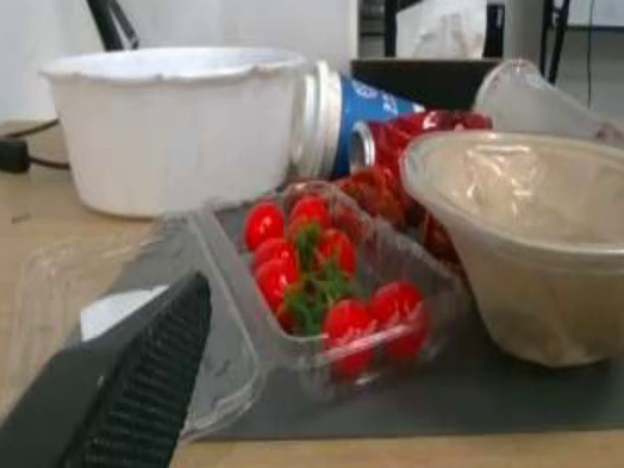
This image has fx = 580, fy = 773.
Operator: So how far is the surface at (587, 211) from the surface at (407, 111)? Roughly is fine. Say it as you would aloud.
Robot: Twenty-four centimetres
Operator: what's the gap in depth from the surface at (587, 211) to the surface at (407, 111)
Roughly is fine. Say it as you would aloud.
Robot: Twenty-one centimetres
Operator: Give an estimate of the distance between the surface at (415, 460) and the surface at (214, 94). Roughly is fine. Say it as you would aloud.
Robot: Twenty-nine centimetres
Operator: Under 20 centimetres from the camera, the surface at (20, 286)? Reply YES or NO.
Robot: NO
Operator: Compute the norm of the vector from the surface at (569, 214) to the surface at (20, 286). Roughly is fine. Say it as you would aloud.
Robot: Thirty-three centimetres
Operator: Tell me the distance from the viewpoint to the surface at (569, 214). Roughly is fine. Say it as you would aloud.
Robot: Thirty-three centimetres
Operator: Depth estimate for the surface at (272, 295), please. Roughly is fine. Say it as you would aloud.
Robot: Thirty centimetres
Operator: Which is the closer of the two, the surface at (214, 94) or the surface at (415, 460)?
Robot: The surface at (415, 460)
